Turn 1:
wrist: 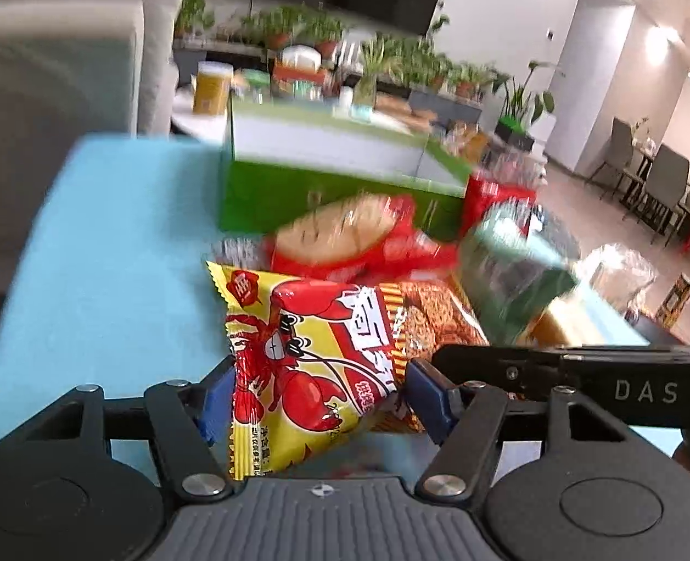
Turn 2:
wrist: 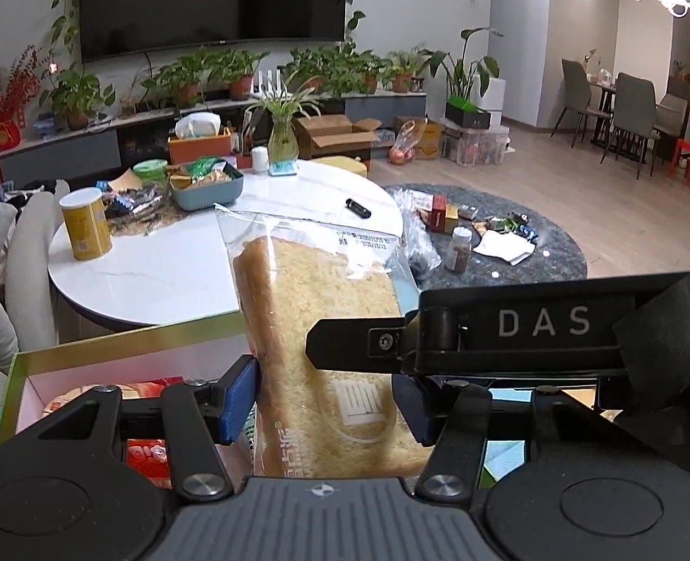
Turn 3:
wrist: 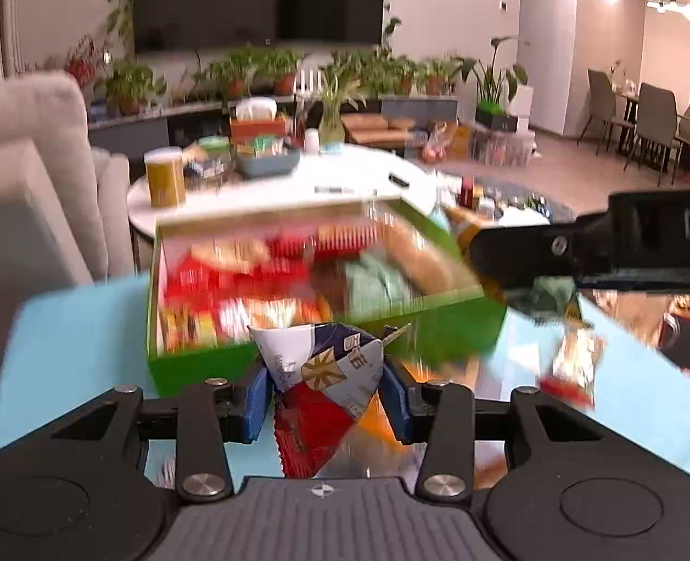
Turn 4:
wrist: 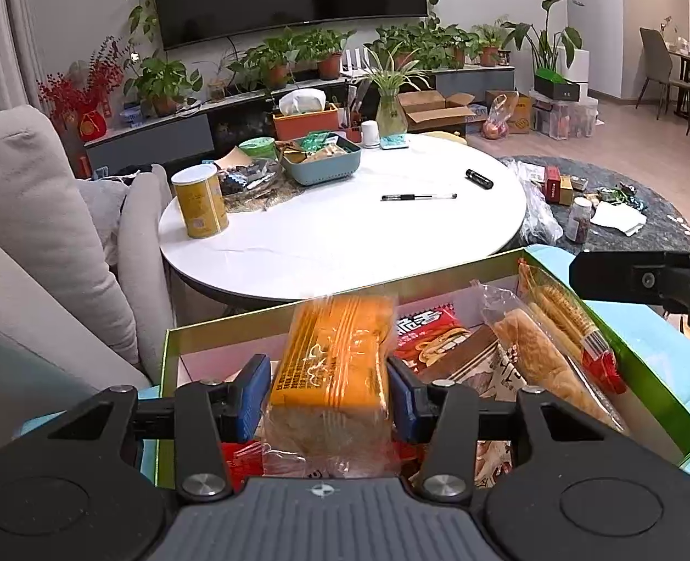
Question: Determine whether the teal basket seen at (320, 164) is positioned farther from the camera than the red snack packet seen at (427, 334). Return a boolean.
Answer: true

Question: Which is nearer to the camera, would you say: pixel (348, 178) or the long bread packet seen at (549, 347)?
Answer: the long bread packet seen at (549, 347)

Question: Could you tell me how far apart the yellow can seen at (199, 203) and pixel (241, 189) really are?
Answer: 0.156 m

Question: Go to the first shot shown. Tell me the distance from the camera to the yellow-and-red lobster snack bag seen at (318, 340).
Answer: 0.154 m

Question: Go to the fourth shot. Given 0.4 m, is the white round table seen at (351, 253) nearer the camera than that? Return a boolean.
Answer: false

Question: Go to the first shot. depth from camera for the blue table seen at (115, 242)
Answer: 0.275 m

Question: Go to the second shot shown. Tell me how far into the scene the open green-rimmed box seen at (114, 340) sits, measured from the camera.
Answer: 0.264 m

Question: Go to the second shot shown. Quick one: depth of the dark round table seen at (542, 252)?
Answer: 0.919 m

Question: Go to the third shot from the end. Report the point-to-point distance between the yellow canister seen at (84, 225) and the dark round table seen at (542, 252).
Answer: 0.989 m

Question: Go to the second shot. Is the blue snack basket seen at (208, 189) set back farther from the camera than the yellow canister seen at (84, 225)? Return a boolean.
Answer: true

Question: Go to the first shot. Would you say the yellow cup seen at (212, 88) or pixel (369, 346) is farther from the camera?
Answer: the yellow cup seen at (212, 88)

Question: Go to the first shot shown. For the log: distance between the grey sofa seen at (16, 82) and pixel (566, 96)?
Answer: 4.636 m

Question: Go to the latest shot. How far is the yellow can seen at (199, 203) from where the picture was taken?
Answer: 0.676 m

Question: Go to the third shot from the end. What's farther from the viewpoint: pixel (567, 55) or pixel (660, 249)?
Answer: pixel (567, 55)

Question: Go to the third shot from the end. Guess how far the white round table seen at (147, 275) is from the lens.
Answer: 0.625 m

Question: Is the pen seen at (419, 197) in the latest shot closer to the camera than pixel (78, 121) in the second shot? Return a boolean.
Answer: true

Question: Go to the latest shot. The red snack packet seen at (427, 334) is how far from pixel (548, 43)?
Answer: 3.072 m

